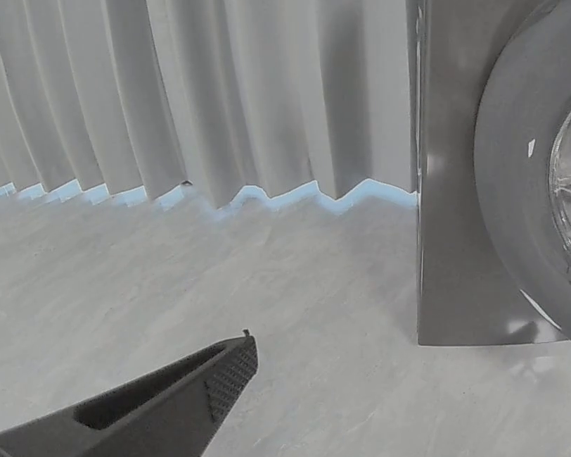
Q: Is pixel 499,423 nearer the camera than pixel 290,360, or is it the reverse?
A: pixel 499,423
Q: Is pixel 330,352 nearer the camera than pixel 354,51, or is it the reverse?
A: pixel 330,352
Q: Is pixel 399,179 nearer the camera than pixel 444,120, or is it the reverse?
A: pixel 444,120
